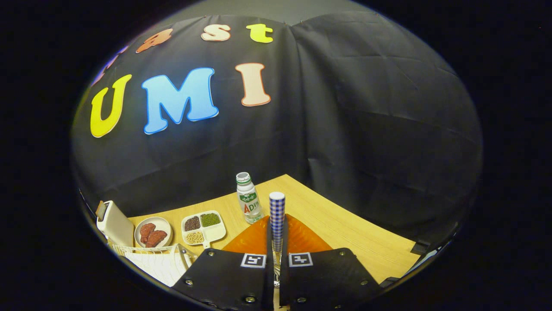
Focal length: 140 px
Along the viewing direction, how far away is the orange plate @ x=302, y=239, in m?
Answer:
around 0.091 m
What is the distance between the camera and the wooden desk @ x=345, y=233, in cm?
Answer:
around 32.6 cm
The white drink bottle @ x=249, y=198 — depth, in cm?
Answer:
around 36.0 cm
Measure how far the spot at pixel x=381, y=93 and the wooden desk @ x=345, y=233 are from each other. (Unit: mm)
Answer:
around 719 mm
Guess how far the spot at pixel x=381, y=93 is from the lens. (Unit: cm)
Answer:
around 48.3 cm
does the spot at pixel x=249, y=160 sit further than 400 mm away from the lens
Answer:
yes
